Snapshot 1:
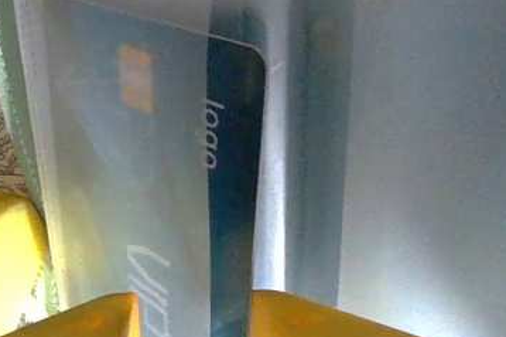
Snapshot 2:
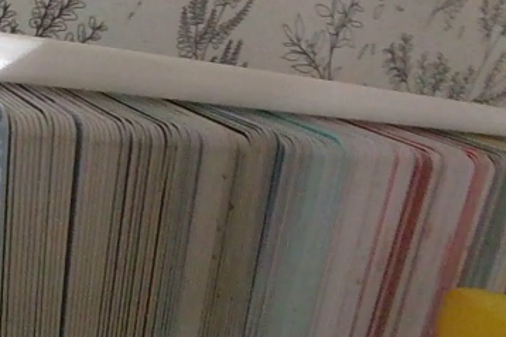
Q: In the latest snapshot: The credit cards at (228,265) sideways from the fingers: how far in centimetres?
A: right 0.7 cm
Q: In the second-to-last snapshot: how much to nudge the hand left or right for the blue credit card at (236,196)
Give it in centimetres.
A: right 0.7 cm
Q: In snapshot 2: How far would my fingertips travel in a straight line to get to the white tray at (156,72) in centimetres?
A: about 4.5 cm
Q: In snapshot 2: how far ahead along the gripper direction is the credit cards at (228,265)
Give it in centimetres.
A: about 1.5 cm
